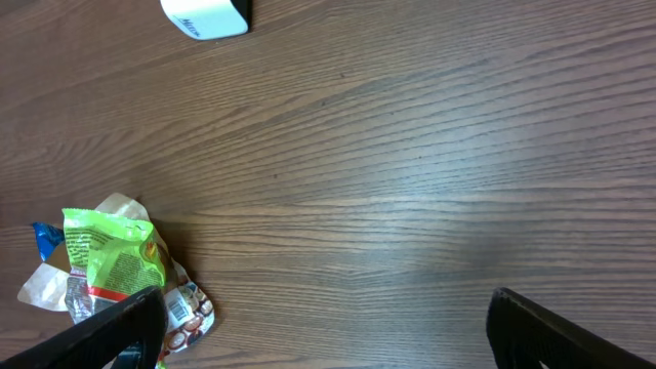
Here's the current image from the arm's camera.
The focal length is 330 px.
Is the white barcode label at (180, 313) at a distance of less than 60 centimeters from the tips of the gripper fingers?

Yes.

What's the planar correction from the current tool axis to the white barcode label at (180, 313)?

16.6 centimeters left, then 22.2 centimeters down.

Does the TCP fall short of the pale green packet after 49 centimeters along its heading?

No.

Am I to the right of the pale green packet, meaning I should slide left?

Yes.

